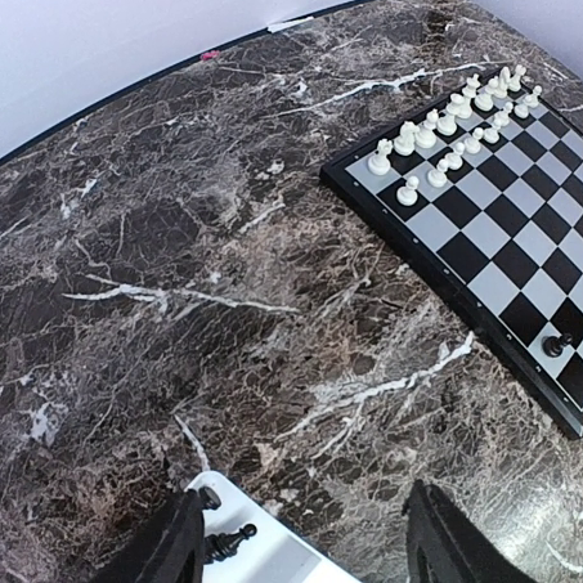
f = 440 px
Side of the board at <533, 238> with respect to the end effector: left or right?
Looks like right.
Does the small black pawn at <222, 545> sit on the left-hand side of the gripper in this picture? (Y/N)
Y
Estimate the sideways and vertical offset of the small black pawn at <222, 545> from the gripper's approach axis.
Shift 4.5 cm to the left and 14.1 cm down.
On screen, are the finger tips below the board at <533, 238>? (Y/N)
Y.
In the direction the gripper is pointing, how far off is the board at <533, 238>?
24.3 cm ahead.
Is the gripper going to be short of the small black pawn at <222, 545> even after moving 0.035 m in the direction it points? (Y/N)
Y
